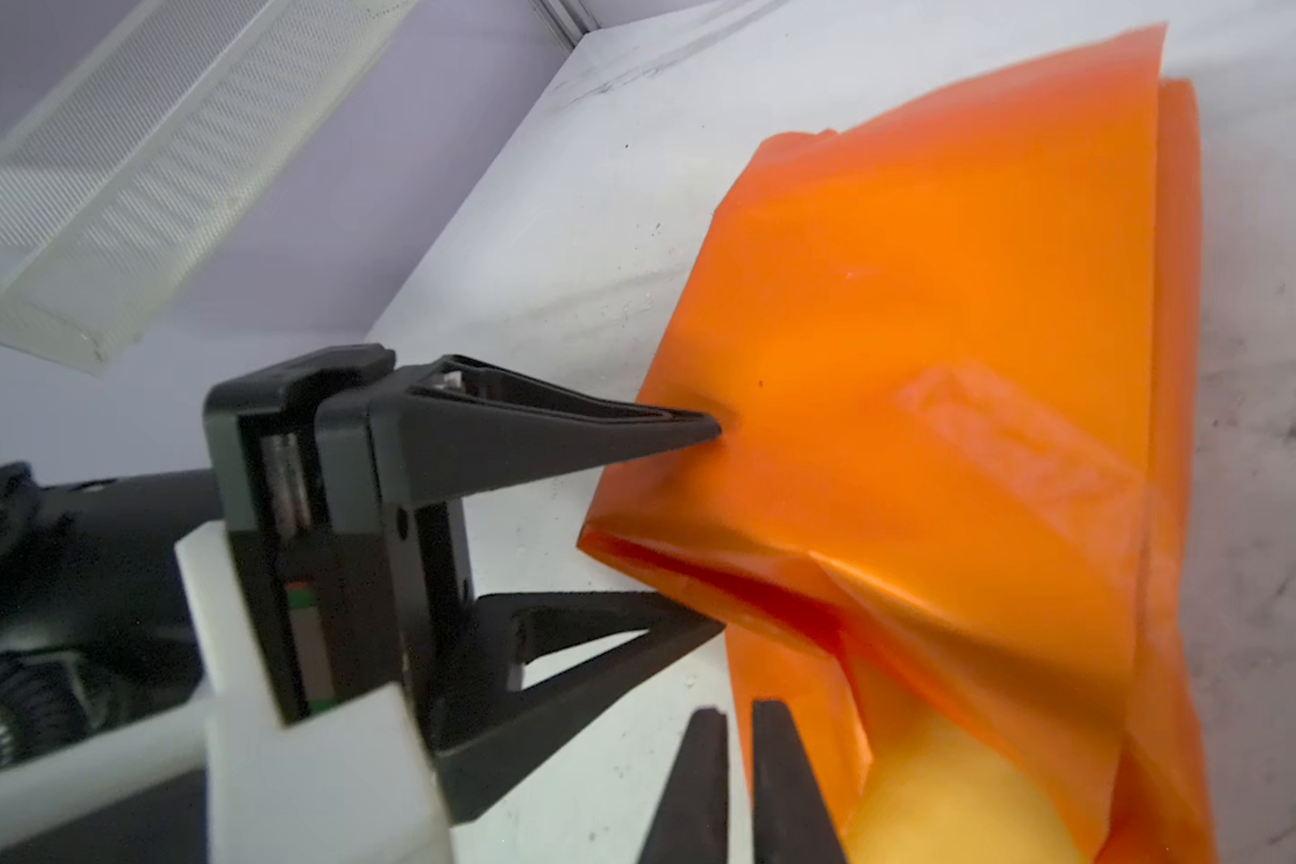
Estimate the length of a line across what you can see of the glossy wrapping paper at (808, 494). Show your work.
Real span ≈ 13.8 cm
Endpoints: (593, 501), (1188, 484)
Span in the image = √((1188 − 593)² + (501 − 484)²) = 595 px
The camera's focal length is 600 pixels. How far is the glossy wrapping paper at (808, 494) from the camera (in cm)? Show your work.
Distance = focal length × real span / span in the image = 600 × 13.8 / 595 = 13.9 cm
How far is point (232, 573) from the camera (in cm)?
11.5
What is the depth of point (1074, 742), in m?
0.101
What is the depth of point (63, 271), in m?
0.333
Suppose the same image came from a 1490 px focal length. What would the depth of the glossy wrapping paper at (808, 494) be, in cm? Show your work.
Distance = focal length × real span / span in the image = 1490 × 13.8 / 595 = 34.6 cm
